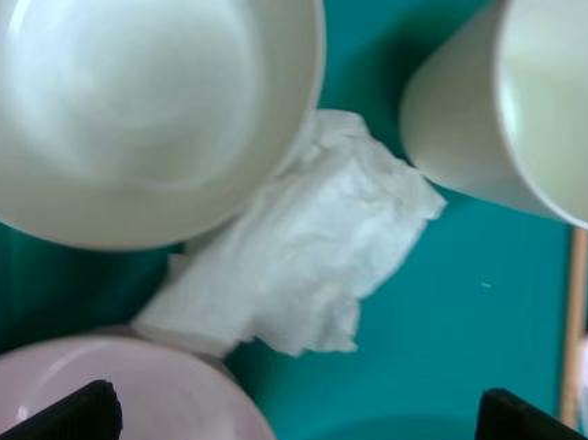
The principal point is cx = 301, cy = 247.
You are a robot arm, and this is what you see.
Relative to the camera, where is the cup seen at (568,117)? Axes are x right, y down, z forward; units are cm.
9.8, -4.8, 16.2
